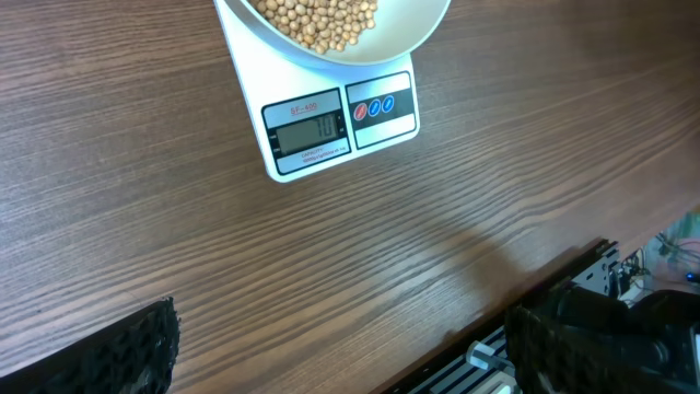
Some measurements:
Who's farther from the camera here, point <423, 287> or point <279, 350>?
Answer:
Point <423, 287>
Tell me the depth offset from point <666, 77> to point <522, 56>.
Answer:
-152 mm
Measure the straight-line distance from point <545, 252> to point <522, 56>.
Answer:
254 mm
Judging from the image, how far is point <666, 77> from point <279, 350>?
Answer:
704 mm
